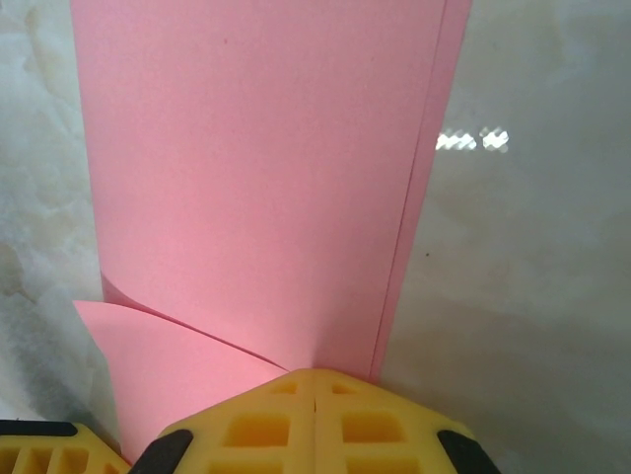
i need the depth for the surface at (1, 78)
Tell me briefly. The range from the camera to the surface at (1, 78) is 12.2 centimetres.
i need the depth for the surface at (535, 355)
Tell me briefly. The range from the camera to the surface at (535, 355) is 6.4 centimetres.
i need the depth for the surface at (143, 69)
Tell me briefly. The range from the camera to the surface at (143, 69) is 9.0 centimetres.
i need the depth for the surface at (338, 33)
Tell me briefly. The range from the camera to the surface at (338, 33) is 6.5 centimetres.
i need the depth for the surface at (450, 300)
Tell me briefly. The range from the camera to the surface at (450, 300) is 6.9 centimetres.
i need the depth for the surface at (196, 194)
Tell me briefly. The range from the camera to the surface at (196, 194) is 9.3 centimetres.
